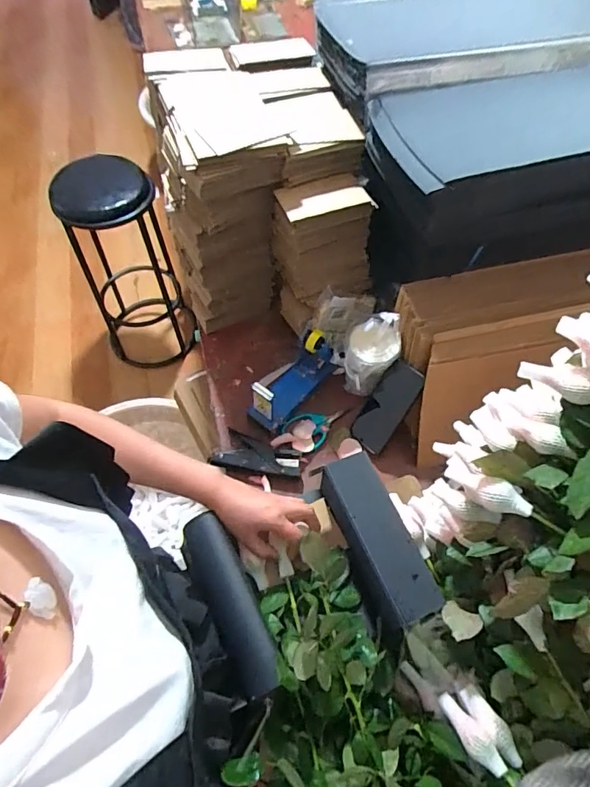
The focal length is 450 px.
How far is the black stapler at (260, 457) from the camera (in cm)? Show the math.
Edge pixels: (221, 451), (298, 478)
Actual size: about 14.4 cm
Apparent size = sqrt((298 - 221)^2 + (478 - 451)^2) = 82 px
Distance = focal length * actual size / apparent size = 450 * 14.4 / 82 = 79.0 cm
